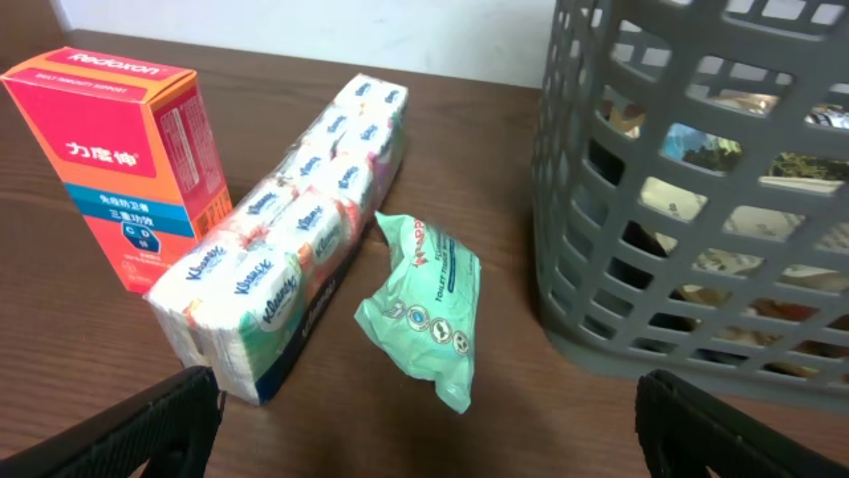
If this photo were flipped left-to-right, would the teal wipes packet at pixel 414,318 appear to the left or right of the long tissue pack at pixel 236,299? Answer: left
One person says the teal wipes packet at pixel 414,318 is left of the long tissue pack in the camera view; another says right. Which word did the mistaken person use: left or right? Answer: left
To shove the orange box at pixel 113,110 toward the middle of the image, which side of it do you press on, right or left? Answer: left
